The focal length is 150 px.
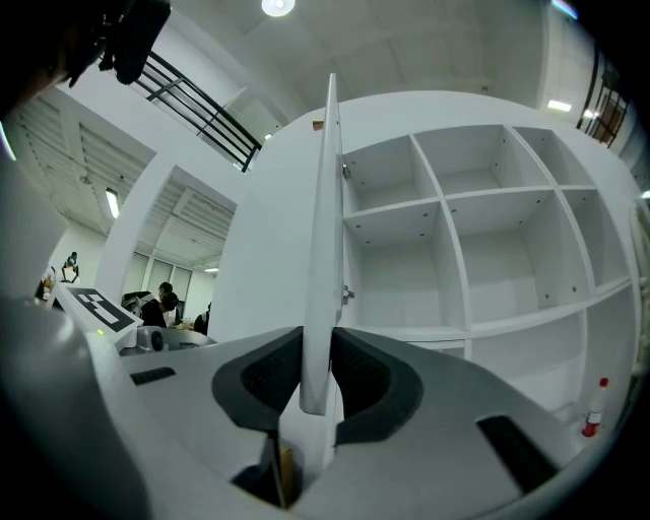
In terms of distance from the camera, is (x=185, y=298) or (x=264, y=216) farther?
(x=185, y=298)

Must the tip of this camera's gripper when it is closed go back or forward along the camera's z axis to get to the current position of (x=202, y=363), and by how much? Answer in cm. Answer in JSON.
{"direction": "back", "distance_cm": 6.0}

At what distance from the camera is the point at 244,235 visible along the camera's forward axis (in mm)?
1189

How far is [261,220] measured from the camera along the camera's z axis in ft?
3.65

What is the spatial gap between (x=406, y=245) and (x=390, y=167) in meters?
0.34

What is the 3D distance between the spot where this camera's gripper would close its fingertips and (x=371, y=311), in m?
0.48

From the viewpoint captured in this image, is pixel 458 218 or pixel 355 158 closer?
pixel 458 218

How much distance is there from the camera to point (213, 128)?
141.0cm

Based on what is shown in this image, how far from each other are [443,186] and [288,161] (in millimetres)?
1241

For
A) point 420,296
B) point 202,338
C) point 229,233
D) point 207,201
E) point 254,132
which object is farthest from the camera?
point 254,132

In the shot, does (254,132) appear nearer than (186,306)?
Yes

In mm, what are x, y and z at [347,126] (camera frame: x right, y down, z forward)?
(190, -1054, 1033)

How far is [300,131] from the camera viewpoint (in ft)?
4.84

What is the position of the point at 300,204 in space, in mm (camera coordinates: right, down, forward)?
(-155, -321, 943)

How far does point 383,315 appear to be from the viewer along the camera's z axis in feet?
1.64

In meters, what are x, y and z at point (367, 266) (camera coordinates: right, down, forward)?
(0.167, 0.045, 0.589)

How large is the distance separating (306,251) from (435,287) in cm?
59.0

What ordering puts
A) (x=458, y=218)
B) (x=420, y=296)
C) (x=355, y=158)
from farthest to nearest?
(x=355, y=158), (x=420, y=296), (x=458, y=218)

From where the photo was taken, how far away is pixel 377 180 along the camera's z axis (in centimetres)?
64.4

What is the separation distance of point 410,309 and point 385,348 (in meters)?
0.49

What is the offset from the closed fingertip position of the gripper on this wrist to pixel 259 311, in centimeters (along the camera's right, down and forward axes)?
(-36.5, 26.8, 70.4)

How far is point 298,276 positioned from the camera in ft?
2.48

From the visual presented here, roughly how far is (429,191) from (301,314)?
2.269ft

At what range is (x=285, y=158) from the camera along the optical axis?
132.7 cm

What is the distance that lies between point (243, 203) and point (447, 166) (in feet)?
5.51

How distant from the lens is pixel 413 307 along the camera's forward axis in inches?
18.14

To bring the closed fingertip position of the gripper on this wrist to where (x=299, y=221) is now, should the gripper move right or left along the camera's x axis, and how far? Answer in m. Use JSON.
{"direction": "left", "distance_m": 0.144}
